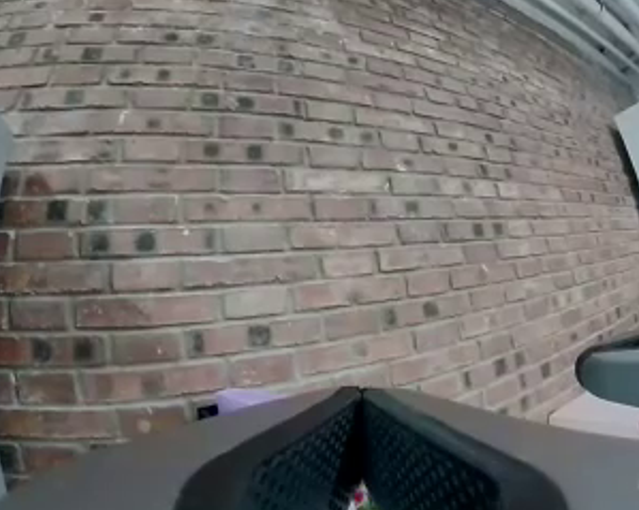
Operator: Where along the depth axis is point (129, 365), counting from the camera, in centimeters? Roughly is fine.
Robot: In camera coordinates, point (129, 365) has a depth of 50 cm.
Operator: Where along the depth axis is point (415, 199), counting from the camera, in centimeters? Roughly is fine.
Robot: In camera coordinates, point (415, 199) has a depth of 73 cm.
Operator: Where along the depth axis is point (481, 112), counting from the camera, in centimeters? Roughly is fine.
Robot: In camera coordinates, point (481, 112) has a depth of 90 cm.
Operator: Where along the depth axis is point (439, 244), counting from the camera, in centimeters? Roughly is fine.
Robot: In camera coordinates, point (439, 244) has a depth of 73 cm.
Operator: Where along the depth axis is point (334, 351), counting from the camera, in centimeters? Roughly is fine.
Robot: In camera coordinates, point (334, 351) has a depth of 60 cm.
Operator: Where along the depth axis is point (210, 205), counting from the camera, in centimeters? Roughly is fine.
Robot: In camera coordinates, point (210, 205) has a depth of 59 cm.
